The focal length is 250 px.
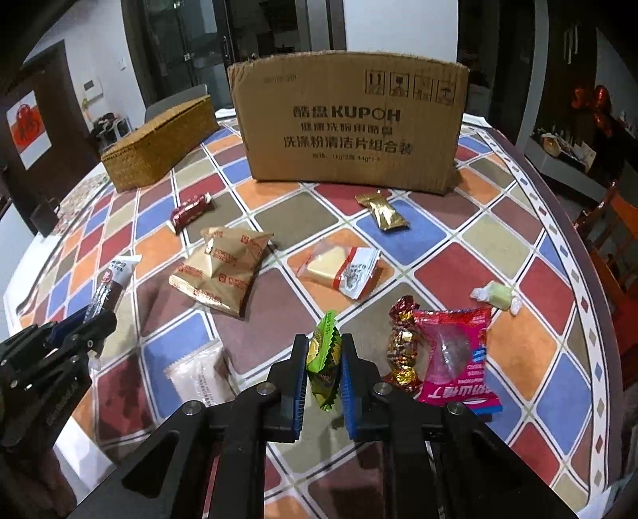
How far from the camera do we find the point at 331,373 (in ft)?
0.320

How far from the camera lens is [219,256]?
0.172 meters

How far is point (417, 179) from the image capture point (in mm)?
240

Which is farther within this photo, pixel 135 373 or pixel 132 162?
pixel 132 162

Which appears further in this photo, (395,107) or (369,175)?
(369,175)

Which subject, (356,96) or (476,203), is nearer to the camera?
(356,96)

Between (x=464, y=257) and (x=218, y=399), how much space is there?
0.221 metres

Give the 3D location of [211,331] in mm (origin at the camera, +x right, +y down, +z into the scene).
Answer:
(-86, 44, 173)

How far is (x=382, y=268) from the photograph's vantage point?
196 mm

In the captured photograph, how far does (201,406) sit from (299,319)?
114 millimetres

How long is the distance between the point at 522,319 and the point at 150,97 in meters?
2.334

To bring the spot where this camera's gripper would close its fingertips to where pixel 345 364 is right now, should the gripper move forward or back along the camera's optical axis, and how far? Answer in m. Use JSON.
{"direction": "back", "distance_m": 0.037}

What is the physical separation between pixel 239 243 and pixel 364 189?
0.508ft

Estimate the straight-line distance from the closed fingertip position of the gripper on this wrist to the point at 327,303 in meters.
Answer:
0.054

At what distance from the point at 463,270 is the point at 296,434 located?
0.188 meters

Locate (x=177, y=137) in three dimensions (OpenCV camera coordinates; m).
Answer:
(-0.283, -0.268, 0.362)

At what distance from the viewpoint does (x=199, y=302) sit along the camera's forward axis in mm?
177

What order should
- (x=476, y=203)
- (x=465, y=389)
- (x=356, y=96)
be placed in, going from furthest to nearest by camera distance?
(x=476, y=203), (x=356, y=96), (x=465, y=389)

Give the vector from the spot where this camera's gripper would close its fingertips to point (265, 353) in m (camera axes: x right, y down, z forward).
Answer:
(-0.040, 0.017, 0.032)

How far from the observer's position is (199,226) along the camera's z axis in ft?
0.822

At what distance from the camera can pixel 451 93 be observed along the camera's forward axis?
0.494 feet

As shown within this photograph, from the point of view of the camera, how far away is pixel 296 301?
184mm

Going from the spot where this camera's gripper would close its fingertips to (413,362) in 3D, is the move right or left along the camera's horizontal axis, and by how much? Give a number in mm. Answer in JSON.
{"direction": "right", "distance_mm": 56}

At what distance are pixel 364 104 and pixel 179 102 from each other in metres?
0.961

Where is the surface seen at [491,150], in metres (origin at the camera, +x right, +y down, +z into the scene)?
(0.319, -0.236, 0.341)

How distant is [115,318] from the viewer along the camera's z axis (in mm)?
138

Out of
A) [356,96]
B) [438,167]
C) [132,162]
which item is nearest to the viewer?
[356,96]
